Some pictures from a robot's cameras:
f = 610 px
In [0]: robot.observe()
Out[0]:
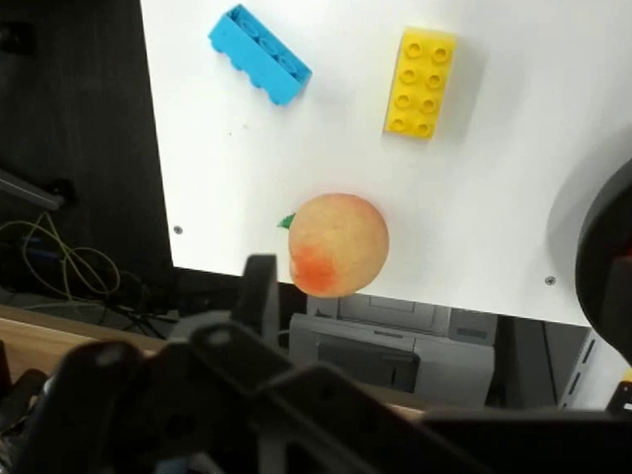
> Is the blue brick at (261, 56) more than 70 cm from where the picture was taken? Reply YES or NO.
NO
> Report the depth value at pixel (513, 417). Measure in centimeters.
9.4
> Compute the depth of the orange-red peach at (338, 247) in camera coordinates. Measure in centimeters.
40.2
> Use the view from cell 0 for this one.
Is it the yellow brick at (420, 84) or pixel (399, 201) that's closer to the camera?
yellow brick at (420, 84)
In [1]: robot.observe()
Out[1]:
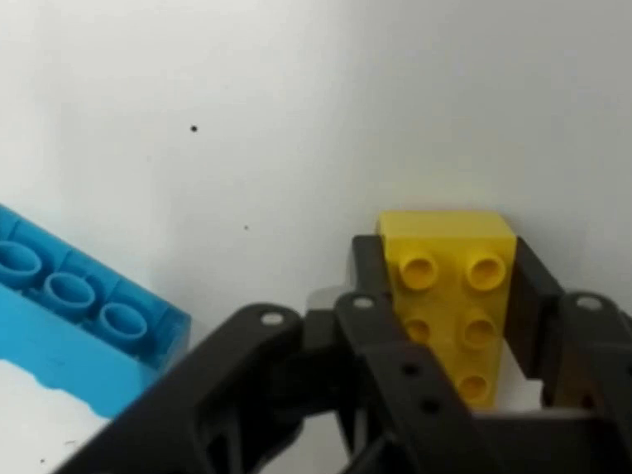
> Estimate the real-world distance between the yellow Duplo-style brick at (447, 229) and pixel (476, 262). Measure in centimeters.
1.2
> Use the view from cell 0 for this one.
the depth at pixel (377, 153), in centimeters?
43.2
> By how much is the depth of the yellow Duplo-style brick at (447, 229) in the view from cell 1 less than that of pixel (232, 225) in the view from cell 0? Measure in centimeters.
34.0
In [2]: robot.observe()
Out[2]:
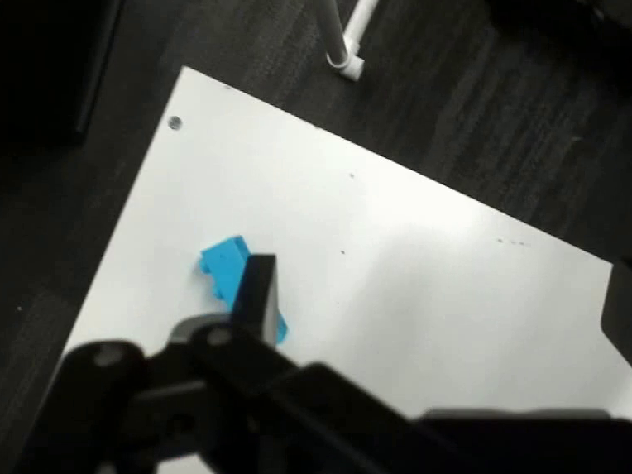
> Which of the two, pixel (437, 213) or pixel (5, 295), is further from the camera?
pixel (5, 295)
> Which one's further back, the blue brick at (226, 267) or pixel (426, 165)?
pixel (426, 165)
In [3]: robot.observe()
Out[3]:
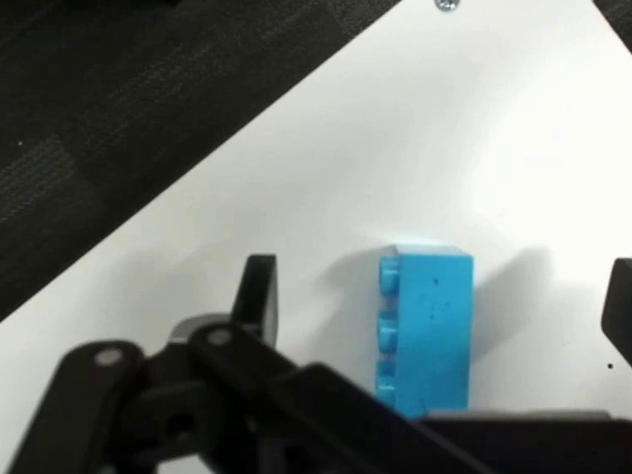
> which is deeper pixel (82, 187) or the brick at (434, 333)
pixel (82, 187)
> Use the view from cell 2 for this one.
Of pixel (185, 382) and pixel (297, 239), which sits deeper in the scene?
pixel (297, 239)
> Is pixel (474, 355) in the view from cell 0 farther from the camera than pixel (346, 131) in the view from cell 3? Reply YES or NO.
YES
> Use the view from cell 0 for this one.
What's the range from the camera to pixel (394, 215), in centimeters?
45.5
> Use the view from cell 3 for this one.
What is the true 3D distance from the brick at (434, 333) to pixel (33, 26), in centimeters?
109.1
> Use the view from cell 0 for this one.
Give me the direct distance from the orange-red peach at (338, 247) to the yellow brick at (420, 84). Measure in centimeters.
11.6
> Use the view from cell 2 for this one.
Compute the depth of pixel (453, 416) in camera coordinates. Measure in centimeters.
9.7
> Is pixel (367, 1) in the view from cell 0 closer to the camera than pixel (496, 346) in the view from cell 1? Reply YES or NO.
NO
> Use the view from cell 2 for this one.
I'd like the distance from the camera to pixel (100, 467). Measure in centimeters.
8.2
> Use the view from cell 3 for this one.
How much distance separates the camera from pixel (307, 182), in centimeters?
19.3
